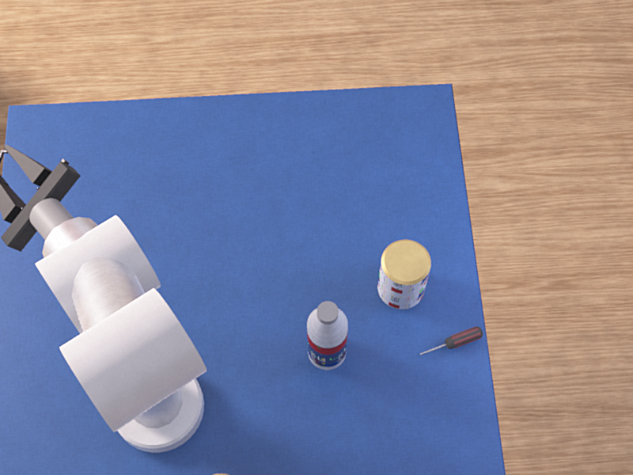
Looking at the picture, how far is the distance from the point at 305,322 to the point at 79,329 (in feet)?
1.48

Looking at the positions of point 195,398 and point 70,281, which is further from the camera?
point 195,398

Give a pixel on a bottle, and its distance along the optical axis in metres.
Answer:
(327, 336), 1.349 metres

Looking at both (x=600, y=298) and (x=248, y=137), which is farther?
(x=600, y=298)

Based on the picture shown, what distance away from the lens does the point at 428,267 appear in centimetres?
142.4

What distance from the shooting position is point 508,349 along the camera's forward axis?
2.42 m

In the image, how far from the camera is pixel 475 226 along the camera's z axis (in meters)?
2.56

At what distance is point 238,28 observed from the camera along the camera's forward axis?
284.1 cm

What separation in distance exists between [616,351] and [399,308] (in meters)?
1.12

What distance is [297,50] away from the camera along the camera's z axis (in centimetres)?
280.6

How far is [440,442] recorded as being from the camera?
1.42 metres

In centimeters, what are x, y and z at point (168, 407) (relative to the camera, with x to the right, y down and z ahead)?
(-20.9, 23.9, 134.8)

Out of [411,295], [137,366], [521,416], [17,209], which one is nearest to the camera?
[137,366]

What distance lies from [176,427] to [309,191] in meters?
0.45

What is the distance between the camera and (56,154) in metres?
1.64

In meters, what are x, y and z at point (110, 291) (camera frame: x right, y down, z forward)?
(-0.226, 0.059, 1.052)

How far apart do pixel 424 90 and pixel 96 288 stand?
0.82 meters

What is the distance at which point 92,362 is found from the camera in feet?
3.10
